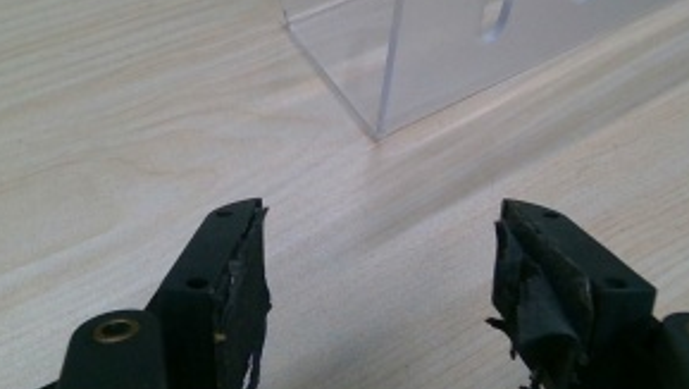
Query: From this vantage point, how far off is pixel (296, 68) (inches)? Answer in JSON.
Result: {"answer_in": 8.0}
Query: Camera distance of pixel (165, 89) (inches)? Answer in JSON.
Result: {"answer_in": 7.7}
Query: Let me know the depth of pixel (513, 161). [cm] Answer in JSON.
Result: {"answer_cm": 18.3}
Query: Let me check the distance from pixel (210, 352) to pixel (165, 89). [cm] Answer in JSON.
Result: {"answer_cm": 14.5}
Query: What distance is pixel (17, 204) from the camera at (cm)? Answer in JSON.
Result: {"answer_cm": 16.8}
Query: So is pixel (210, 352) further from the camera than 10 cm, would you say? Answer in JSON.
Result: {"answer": false}
